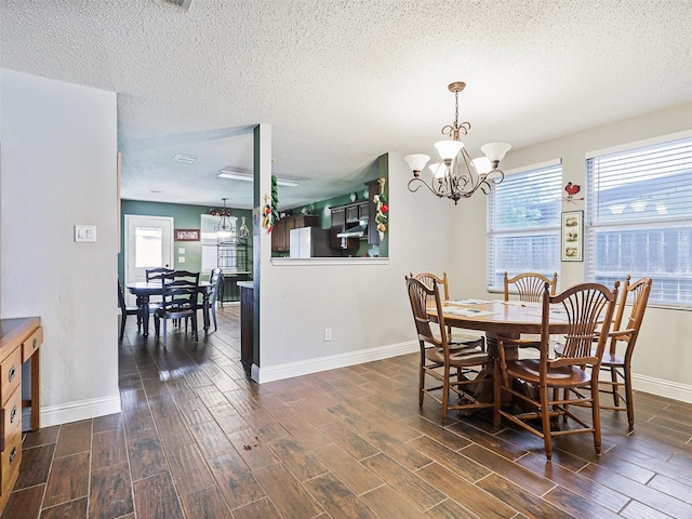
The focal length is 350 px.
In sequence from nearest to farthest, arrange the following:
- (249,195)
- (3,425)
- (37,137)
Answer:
(3,425) → (37,137) → (249,195)

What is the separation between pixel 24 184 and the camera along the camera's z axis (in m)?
2.33

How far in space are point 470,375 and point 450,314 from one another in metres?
1.29

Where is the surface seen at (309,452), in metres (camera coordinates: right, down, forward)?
(-0.21, 1.11, 2.04)

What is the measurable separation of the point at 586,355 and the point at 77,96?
372 cm

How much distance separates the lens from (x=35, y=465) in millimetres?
1886

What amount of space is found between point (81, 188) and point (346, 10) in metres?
2.13

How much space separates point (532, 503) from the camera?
62.4 inches

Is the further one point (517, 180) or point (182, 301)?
point (182, 301)

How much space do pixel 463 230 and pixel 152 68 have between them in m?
3.72

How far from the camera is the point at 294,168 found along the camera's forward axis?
4902 mm

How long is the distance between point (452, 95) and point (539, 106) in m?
0.79

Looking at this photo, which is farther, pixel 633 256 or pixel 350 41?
pixel 633 256

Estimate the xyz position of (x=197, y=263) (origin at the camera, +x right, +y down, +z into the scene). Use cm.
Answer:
(-343, 9, 816)

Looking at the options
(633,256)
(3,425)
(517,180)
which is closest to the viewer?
(3,425)

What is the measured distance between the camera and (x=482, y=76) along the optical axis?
94.1 inches

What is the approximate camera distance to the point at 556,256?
3699 millimetres

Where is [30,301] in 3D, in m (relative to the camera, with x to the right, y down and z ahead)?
(-2.09, 0.28, 2.35)

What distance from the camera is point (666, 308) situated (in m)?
2.93

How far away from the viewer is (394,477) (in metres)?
1.79

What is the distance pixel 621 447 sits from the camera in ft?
6.79

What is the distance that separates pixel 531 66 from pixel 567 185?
5.59 ft

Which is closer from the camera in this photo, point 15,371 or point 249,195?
point 15,371
